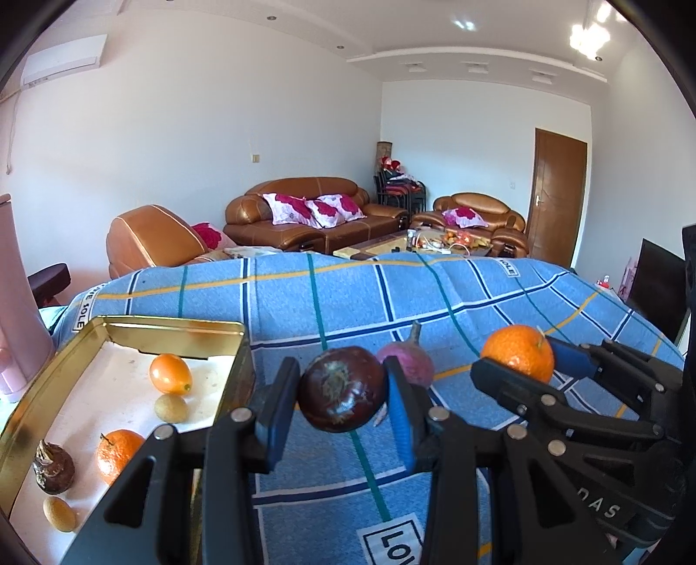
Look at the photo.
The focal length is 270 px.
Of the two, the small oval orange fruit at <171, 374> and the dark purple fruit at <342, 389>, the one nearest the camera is the dark purple fruit.
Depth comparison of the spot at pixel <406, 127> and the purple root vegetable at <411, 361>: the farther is the spot at pixel <406, 127>.
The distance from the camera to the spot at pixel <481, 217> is 2.97 metres.
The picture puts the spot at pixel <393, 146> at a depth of 3.89 metres.
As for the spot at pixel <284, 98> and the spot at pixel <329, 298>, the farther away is the spot at pixel <284, 98>.
